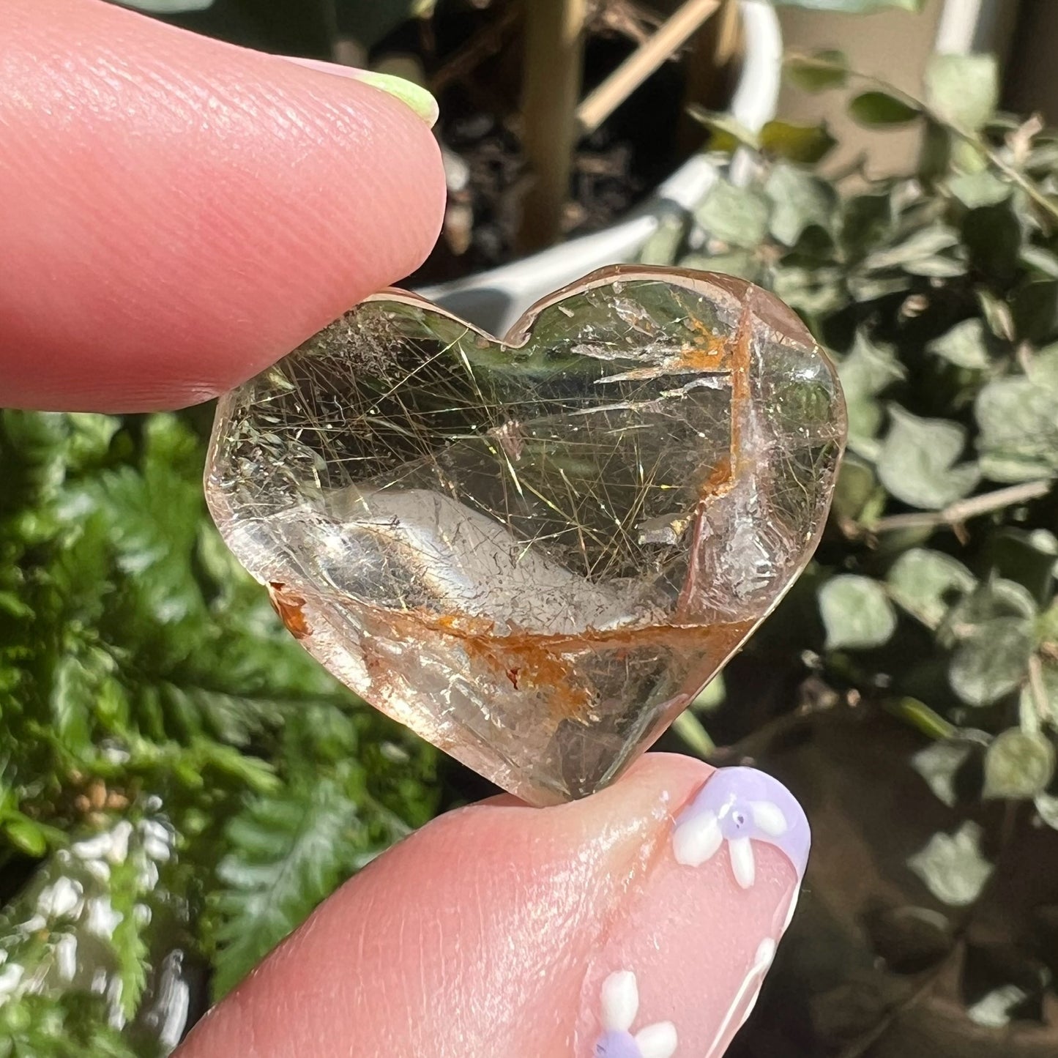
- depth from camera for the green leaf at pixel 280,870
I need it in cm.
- 12.0 cm.
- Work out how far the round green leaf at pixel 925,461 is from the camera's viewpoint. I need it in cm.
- 11.8 cm.
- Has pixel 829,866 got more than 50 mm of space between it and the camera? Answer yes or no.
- Yes.
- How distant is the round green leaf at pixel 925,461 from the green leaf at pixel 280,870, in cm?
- 5.4 cm.
